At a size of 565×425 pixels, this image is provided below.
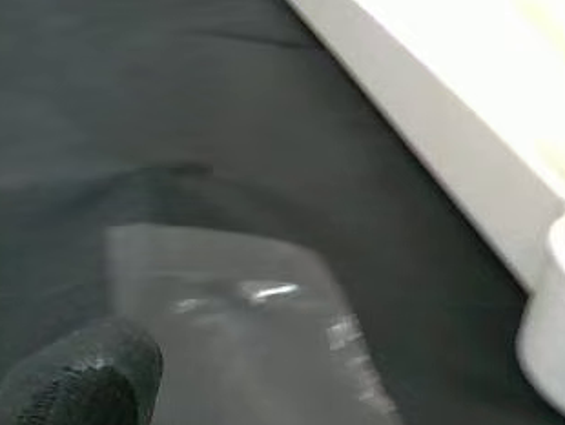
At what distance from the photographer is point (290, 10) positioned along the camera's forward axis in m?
0.47

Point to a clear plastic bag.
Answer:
(276, 420)

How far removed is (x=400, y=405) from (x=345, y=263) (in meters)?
0.06

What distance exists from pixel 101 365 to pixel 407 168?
0.23m

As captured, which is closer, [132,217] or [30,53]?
[132,217]

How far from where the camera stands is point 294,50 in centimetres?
40.6

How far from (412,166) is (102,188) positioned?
12.3 cm

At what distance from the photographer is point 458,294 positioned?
23.0 centimetres

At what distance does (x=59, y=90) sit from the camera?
0.33 metres

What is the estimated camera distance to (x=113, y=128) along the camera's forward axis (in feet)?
0.98

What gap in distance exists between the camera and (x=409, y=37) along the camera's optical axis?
31.6cm

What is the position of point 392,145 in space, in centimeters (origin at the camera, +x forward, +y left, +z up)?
(31.9, -4.8, 2.9)

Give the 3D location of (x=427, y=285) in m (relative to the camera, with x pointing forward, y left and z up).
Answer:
(0.232, -0.046, -0.023)

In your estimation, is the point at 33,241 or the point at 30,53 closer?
the point at 33,241

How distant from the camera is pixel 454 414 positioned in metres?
0.19

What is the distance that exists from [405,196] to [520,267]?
63 millimetres

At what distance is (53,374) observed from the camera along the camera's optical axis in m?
0.08
